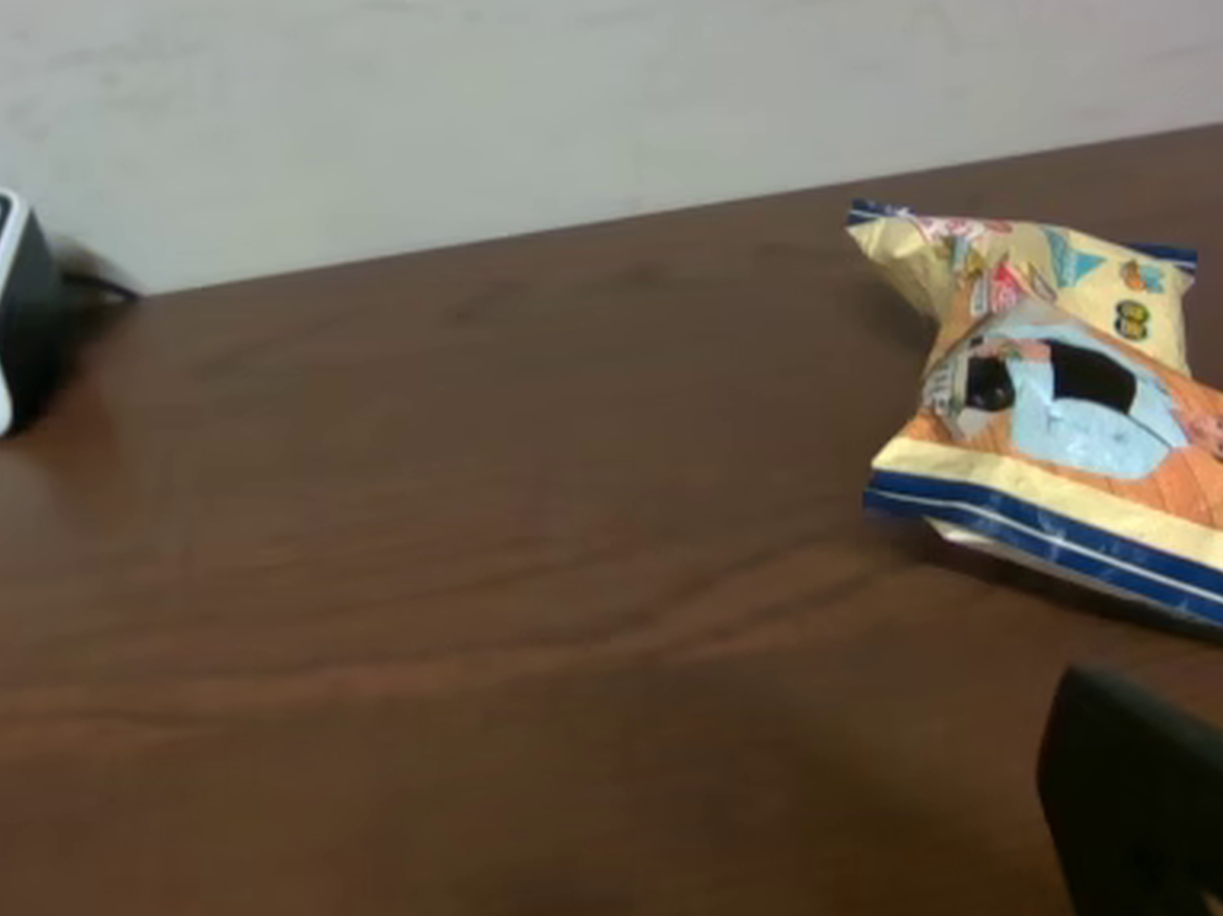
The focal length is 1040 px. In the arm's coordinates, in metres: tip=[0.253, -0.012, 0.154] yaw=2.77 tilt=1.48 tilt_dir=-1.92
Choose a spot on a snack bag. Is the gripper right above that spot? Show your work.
Snack bag: at (1116, 285)
Spot straight below the gripper: below the image
Offset right in the image ≈ 0.211 m
Offset up in the image ≈ 0.291 m
Image right, in the arm's axes = (cos(yaw), sin(yaw)) = (cos(2.77), sin(2.77)) = (-0.932, 0.363)
Image up, in the arm's axes = (-sin(yaw), cos(yaw)) = (-0.363, -0.932)
Move = offset right * image right + offset up * image up = 0.211 * (-0.932, 0.363) + 0.291 * (-0.363, -0.932) = (-0.302, -0.195) m
New position = tip + move = (0.253, -0.012) + (-0.302, -0.195) = (-0.049, -0.207) m
Distance to move = sqrt((-0.302)^2 + (-0.195)^2) = 0.359 m
Lined up (within 0.02 m)? 0.359 >= 0.02, so no
